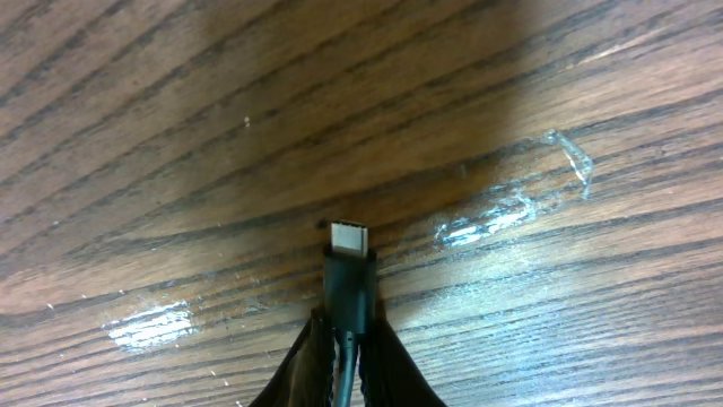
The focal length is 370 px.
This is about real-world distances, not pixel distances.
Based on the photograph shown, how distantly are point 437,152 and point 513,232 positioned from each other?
0.026 m

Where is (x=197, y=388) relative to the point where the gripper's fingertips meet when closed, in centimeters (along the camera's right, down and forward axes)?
(-5.0, 2.3, 1.8)

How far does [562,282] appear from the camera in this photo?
0.279 ft

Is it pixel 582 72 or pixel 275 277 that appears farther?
pixel 275 277

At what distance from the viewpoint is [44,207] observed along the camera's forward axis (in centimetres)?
8.7

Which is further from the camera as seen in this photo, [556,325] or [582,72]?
[556,325]

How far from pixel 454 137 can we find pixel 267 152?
1.50 inches

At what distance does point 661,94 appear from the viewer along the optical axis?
6.6cm

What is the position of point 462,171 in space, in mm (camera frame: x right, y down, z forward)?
(21, -6, 75)

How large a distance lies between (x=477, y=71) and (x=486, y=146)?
1.4 cm

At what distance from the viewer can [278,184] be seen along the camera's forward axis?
0.080m

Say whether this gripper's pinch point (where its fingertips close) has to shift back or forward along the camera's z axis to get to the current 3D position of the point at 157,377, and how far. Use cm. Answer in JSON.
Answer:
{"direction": "forward", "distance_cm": 1.8}

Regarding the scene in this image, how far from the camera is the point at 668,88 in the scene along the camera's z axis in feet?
0.214

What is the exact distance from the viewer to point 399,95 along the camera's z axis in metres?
0.069

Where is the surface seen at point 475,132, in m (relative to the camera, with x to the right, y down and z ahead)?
(0.023, -0.013, 0.071)

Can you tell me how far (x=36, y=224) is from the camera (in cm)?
9.0

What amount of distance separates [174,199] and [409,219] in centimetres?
5.3

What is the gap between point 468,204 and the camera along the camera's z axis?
7.8 centimetres

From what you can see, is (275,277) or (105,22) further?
(275,277)

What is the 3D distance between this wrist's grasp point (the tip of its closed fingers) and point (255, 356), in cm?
3.2

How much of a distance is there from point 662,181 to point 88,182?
0.123 m

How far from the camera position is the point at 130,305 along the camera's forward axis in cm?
9.9

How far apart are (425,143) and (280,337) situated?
0.066m

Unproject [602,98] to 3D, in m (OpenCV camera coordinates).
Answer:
(0.045, -0.019, 0.067)

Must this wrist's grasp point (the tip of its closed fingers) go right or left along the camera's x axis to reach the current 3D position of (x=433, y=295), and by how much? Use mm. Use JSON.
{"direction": "right", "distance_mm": 19}
